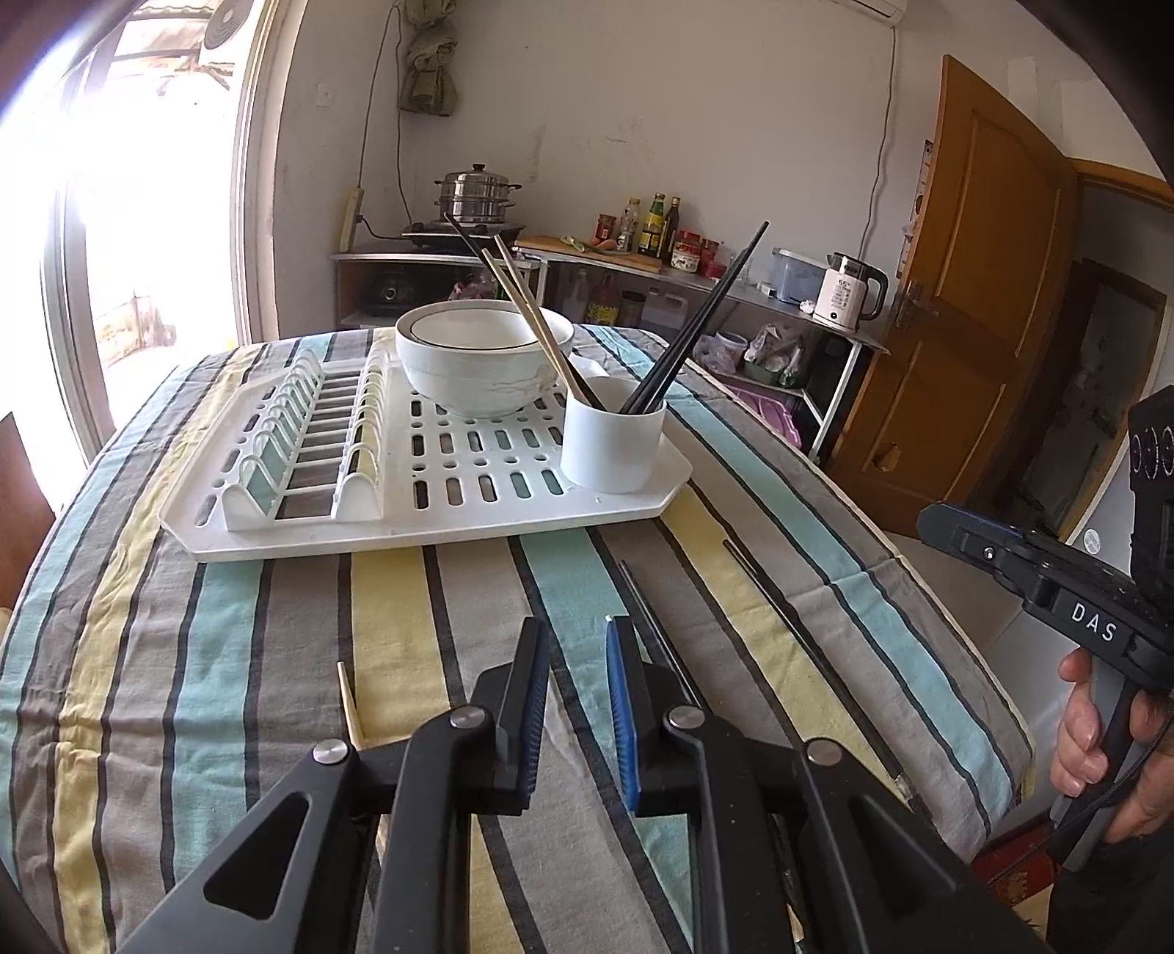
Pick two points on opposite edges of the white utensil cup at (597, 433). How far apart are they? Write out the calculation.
Actual span ≈ 6.4 cm
Edges: (563, 429), (659, 441)
Apparent span = √((659 - 563)² + (441 - 429)²) = 97 px
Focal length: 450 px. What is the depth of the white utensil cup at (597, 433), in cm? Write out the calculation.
Distance = focal length × actual span / apparent span = 450 × 6.4 / 97 = 29.7 cm
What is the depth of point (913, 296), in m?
1.048
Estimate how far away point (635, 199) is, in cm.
135.3
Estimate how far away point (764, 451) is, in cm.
42.6
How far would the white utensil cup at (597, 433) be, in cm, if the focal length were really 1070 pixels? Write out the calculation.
Distance = focal length × actual span / apparent span = 1070 × 6.4 / 97 = 70.6 cm
